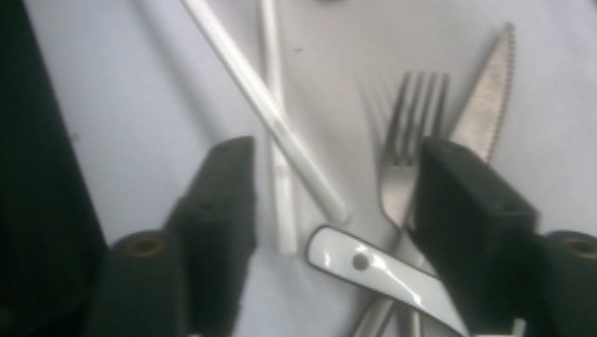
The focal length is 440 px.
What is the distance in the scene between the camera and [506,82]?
0.610ft

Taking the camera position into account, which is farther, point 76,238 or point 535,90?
point 535,90

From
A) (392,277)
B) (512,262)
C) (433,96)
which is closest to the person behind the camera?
(512,262)

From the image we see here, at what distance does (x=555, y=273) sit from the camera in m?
0.062

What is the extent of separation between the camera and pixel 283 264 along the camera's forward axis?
176 mm

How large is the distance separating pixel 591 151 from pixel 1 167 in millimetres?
261

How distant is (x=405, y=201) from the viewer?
0.602 feet

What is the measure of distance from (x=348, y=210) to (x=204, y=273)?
0.114 m

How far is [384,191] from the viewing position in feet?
0.600

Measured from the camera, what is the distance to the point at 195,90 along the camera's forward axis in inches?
7.06

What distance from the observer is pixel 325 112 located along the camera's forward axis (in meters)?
0.185

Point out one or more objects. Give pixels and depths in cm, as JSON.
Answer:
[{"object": "knife", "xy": [486, 100], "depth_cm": 18.5}, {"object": "fork", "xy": [405, 161], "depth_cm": 18.6}]

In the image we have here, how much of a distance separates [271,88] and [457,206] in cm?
11.6

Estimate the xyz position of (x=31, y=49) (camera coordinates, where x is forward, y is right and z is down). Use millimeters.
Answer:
(180, -111, -50)

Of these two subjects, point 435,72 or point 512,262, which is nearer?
point 512,262

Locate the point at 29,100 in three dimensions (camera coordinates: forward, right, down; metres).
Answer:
(0.184, -0.114, -0.029)

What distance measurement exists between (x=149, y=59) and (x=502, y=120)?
15.4cm

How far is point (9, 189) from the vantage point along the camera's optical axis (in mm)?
188
